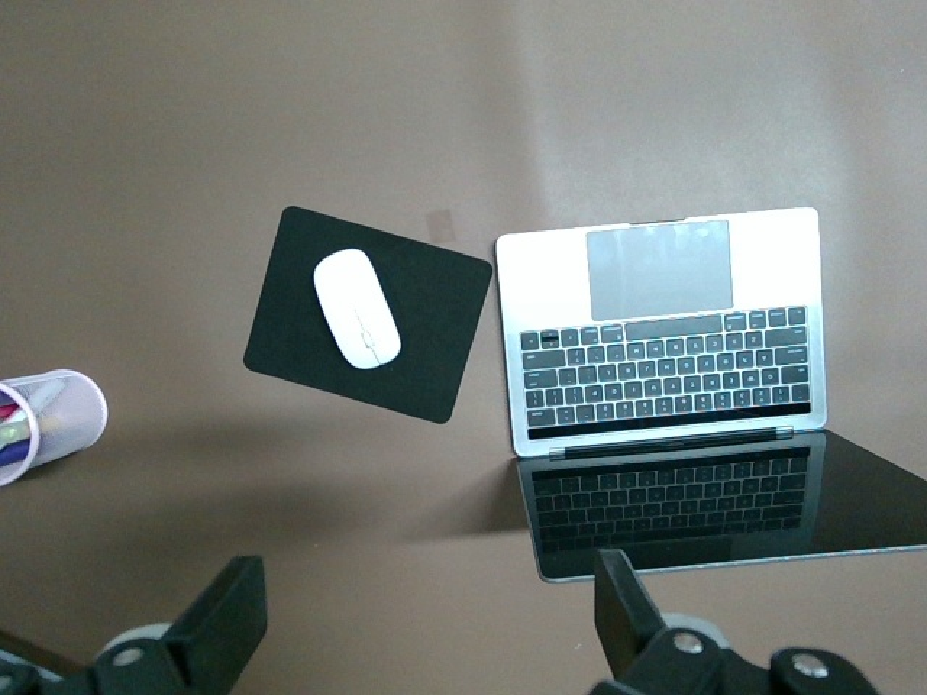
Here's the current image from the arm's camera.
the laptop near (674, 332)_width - 8 in.
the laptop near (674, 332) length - 12 in.
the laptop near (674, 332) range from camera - 21 in.
